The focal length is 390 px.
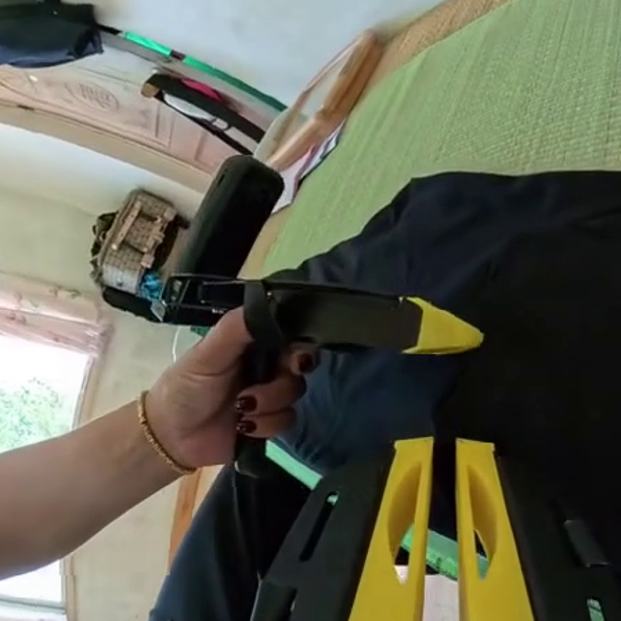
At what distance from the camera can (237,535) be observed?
356 millimetres

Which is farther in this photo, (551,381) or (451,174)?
(451,174)

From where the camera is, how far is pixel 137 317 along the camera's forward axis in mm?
2730

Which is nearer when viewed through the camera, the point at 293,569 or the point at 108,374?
the point at 293,569

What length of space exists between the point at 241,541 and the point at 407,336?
30.7 cm

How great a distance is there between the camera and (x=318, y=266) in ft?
1.51

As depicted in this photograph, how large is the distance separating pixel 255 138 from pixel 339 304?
129.4cm

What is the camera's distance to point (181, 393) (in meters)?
0.21

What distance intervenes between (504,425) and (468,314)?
80mm

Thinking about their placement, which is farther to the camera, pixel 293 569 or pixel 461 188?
pixel 461 188

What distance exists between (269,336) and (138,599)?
3.47 metres

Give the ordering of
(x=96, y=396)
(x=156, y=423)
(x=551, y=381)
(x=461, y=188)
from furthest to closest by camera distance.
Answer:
(x=96, y=396), (x=461, y=188), (x=156, y=423), (x=551, y=381)

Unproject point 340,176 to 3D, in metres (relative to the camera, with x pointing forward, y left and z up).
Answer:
(0.632, -0.038, 0.214)

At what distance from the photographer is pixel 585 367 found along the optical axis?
142mm

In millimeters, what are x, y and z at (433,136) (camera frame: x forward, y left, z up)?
(422, -121, 202)

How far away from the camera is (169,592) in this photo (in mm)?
335

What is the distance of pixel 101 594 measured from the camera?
7.780 ft

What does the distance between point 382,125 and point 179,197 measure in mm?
1804

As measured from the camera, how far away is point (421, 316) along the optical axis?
16.5cm

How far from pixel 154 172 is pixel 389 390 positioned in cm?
205.9

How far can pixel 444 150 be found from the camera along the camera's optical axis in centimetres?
38.5

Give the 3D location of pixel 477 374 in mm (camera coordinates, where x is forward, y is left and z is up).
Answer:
(196, -90, -31)

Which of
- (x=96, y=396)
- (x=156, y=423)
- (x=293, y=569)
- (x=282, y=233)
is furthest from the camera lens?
(x=96, y=396)
